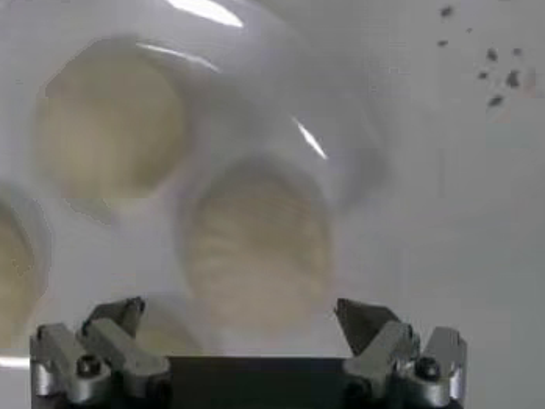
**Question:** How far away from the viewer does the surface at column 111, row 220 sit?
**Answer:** ~0.272 metres

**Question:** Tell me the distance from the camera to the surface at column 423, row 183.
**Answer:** ~0.312 metres

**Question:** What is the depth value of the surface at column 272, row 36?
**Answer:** ~0.282 metres

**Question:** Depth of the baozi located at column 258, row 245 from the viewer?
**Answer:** ~0.288 metres

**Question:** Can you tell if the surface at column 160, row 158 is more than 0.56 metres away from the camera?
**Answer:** no

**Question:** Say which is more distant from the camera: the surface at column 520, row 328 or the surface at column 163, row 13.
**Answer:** the surface at column 520, row 328

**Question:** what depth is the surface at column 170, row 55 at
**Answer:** ~0.275 metres

